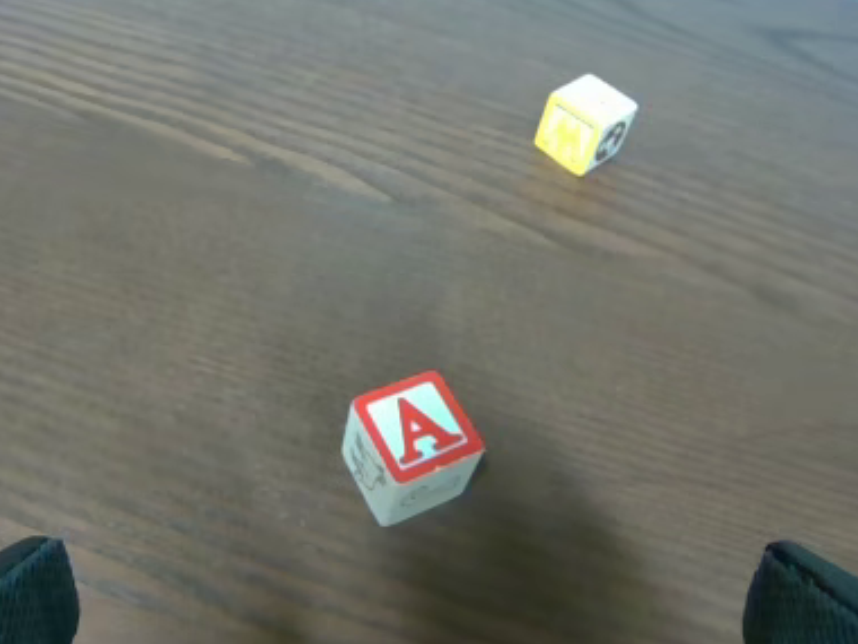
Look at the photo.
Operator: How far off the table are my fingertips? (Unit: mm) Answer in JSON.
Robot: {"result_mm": 115}
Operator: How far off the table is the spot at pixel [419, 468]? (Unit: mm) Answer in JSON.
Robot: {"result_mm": 30}
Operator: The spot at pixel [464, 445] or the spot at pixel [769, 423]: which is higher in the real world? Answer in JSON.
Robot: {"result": "spot at pixel [464, 445]"}
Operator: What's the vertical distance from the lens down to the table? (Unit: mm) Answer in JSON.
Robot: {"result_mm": 210}
